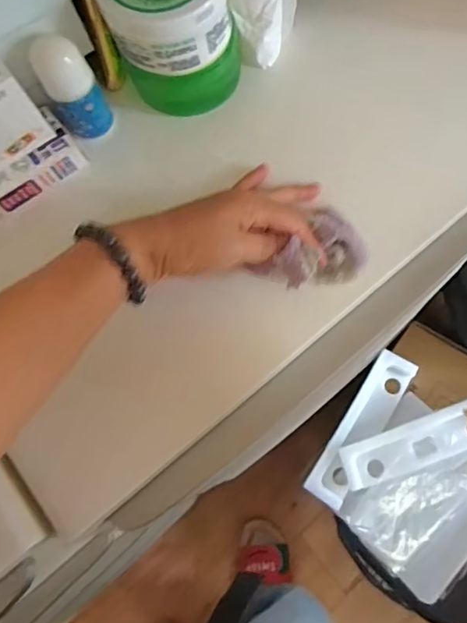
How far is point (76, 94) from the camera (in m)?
0.397
